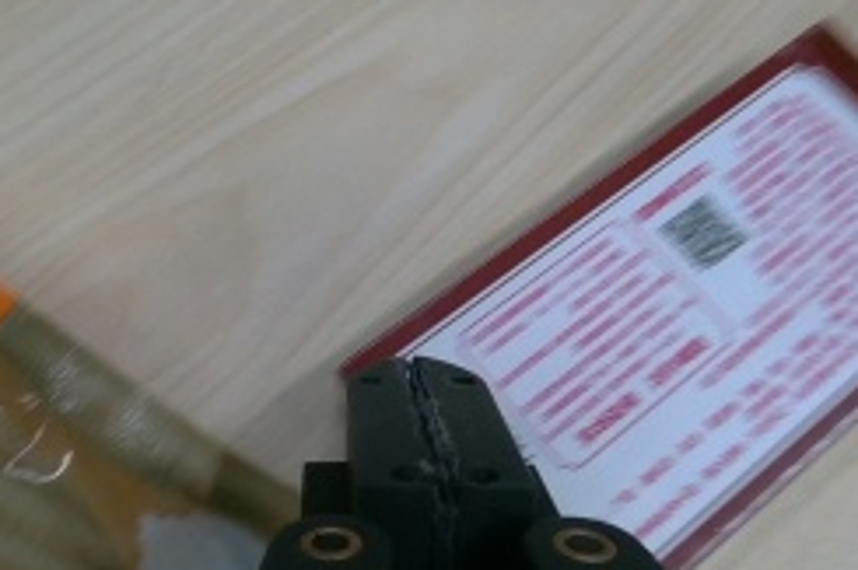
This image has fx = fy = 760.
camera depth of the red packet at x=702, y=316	0.154m
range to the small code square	0.160m
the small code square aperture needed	0.014m
